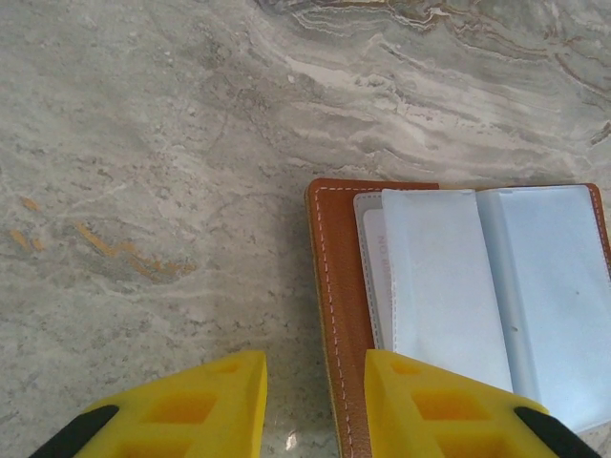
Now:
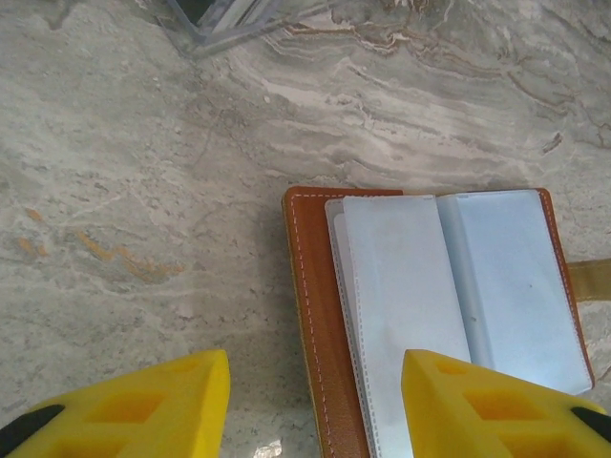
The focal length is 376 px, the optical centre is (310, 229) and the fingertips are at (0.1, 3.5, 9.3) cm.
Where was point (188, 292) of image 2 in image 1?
[200, 293]
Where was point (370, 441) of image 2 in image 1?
out of view
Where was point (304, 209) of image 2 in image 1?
[329, 204]
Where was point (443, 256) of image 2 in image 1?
[482, 258]
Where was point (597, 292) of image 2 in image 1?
out of view
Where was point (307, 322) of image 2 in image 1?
[331, 331]
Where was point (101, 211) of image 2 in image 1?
[105, 201]
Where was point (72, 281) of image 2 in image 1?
[71, 280]
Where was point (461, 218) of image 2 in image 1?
[503, 216]
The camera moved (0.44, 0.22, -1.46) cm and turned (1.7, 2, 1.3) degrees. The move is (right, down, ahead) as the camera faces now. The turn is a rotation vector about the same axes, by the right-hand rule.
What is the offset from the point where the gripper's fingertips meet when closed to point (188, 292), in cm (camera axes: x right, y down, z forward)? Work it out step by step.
In image 1: (200, 293)
Lens distortion: small
Corrected for the turn = (200, 293) rotated by (-1.7, -2, -1.3) degrees = (187, 308)
Parallax in y = 308 - 292 = 16 px
Pixels from centre = 308 - 229 = 79 px
Depth = (focal length × move down - pixels from centre × move ahead) / parallax = (376 × 0.22 - 79 × (-1.46)) / 16 = (82.72 - (-115.34)) / 16 = 198.06 / 16 = 12.4 cm
Right of the camera = (x - centre x) × depth / focal length = (188 - 310) × 12.4 / 376 = -4.0 cm
Down from the camera = (y - centre y) × depth / focal length = (292 - 229) × 12.4 / 376 = 2.1 cm
Offset = (right, down, depth) - fingertips = (-4.0, 2.1, 12.4) - (0.1, 3.5, 9.3) = (-4.1, -1.4, 3.1) cm
Would the fingertips close on that exact spot? no
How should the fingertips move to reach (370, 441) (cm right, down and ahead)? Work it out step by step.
In image 1: out of view, so can't triangulate
Estimated depth ≈ 12.2 cm
Right of the camera = (x - centre x) × depth / focal length = (370 - 310) × 12.2 / 376 = 1.9 cm
Down from the camera = (y - centre y) × depth / focal length = (441 - 229) × 12.2 / 376 = 6.9 cm
Offset = (right, down, depth) - fingertips = (1.9, 6.9, 12.2) - (0.1, 3.5, 9.3) = (1.8, 3.4, 2.9) cm
Would the fingertips close on that exact spot? no
